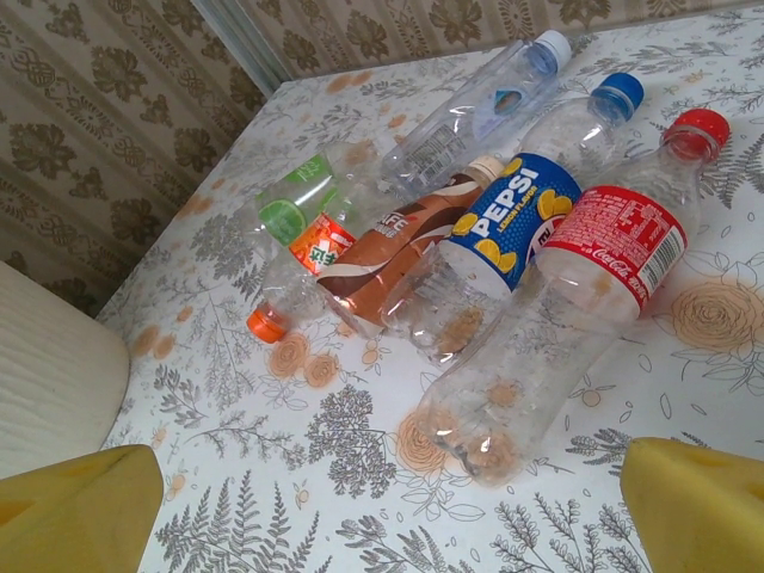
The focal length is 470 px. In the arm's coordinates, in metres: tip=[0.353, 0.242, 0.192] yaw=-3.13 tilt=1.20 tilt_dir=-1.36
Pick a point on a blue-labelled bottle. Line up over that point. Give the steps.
Blue-labelled bottle: pixel (510, 88)
Spot straight below the gripper: below the picture
Error right in the picture: about 0.053 m
Error up in the picture: about 0.348 m
Picture right, in the arm's axes = (cos(yaw), sin(yaw)) = (cos(-3.13), sin(-3.13)) = (-1.000, -0.012)
Picture up, in the arm's axes = (-sin(yaw), cos(yaw)) = (0.012, -1.000)
Move = error right * picture right + error up * picture up = 0.053 * (-1.000, -0.012) + 0.348 * (0.012, -1.000) = (-0.049, -0.349) m
New position = tip + move = (0.353, 0.242) + (-0.049, -0.349) = (0.304, -0.107) m
Length of the move = sqrt((-0.049)^2 + (-0.349)^2) = 0.352 m
Lined up before the move (within 0.02 m)? 0.352 >= 0.02, so no
